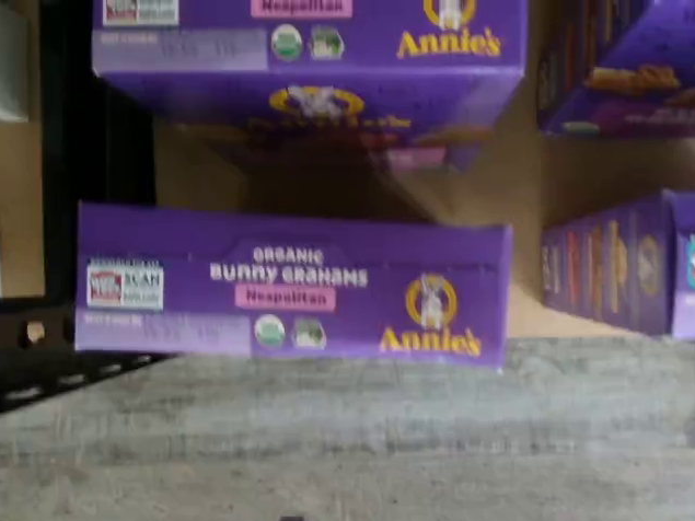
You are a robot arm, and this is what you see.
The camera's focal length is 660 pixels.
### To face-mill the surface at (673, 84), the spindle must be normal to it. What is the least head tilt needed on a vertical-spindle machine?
88°.

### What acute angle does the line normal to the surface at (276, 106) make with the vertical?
88°.

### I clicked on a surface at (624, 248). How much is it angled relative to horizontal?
90°.

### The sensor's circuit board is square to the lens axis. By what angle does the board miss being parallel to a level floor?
5°.

